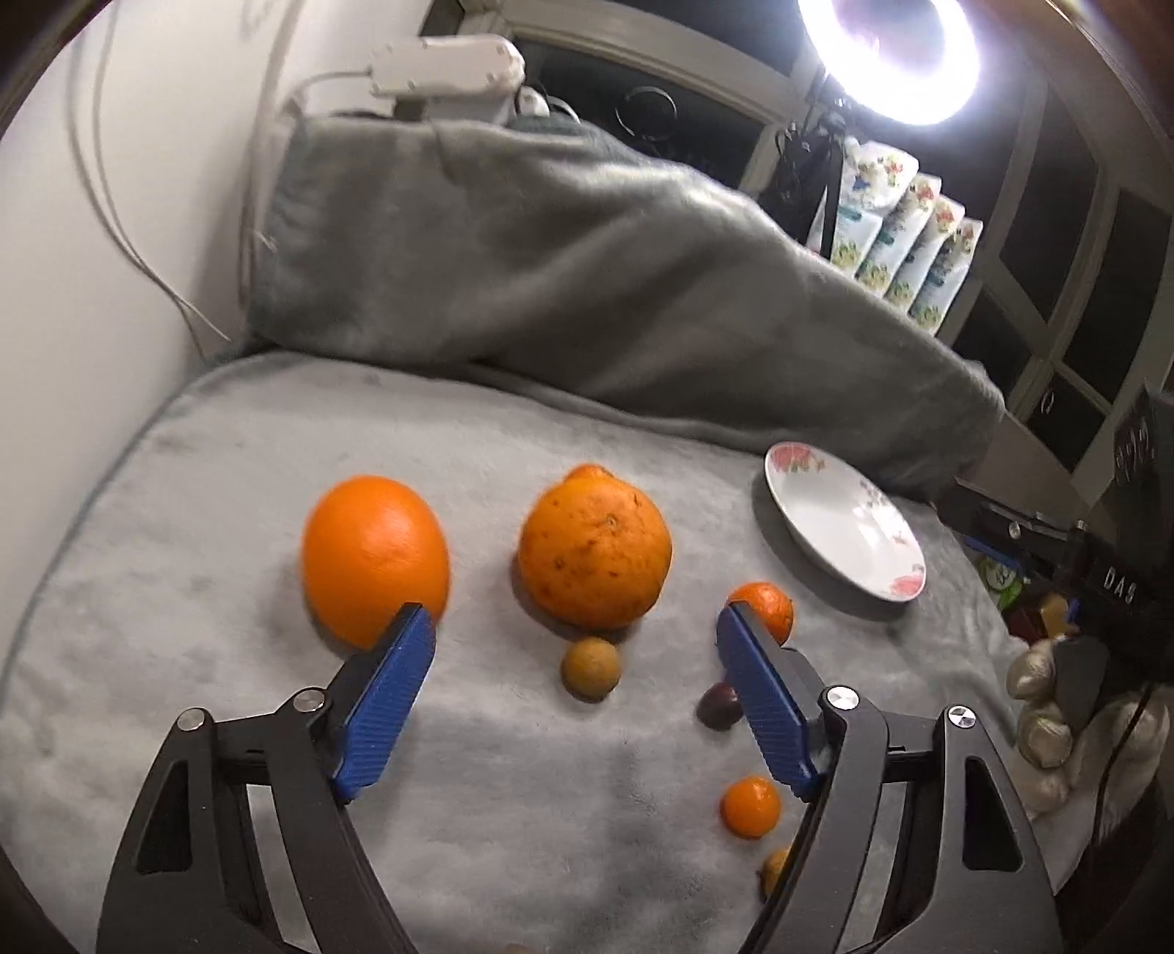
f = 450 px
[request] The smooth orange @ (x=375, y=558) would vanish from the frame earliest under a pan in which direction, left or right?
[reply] Right
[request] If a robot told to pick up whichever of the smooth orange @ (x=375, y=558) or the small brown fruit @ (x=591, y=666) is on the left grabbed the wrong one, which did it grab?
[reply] The small brown fruit
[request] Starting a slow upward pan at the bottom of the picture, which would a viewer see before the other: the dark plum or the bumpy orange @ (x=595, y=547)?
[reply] The dark plum
